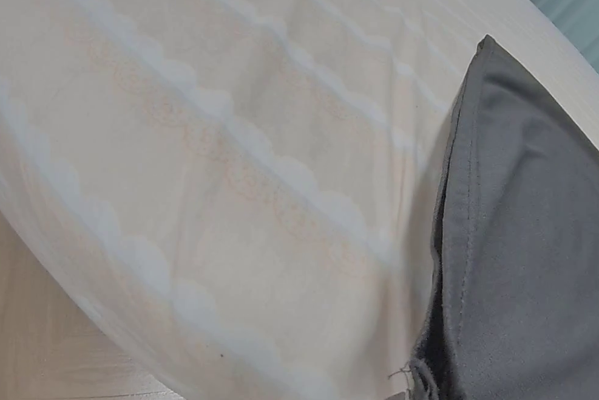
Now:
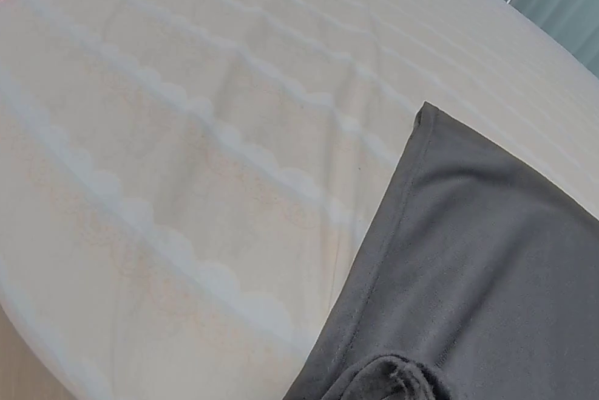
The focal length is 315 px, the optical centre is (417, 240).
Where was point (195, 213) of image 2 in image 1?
[274, 113]
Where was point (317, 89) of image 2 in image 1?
[374, 33]
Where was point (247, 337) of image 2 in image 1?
[325, 231]
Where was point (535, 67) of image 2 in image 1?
[549, 55]
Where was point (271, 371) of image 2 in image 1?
[347, 265]
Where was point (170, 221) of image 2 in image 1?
[248, 115]
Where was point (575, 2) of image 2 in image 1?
[587, 2]
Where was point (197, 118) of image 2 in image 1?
[270, 33]
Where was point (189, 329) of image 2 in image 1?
[267, 215]
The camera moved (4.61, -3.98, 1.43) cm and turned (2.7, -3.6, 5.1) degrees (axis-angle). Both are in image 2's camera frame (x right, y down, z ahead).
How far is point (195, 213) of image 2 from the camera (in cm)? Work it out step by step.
Match in image 1: (274, 113)
Lens distortion: too large to triangulate
Depth ≈ 14.8 cm
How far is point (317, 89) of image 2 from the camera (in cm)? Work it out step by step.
Match in image 1: (374, 33)
Lens distortion: too large to triangulate
Depth ≈ 24.1 cm
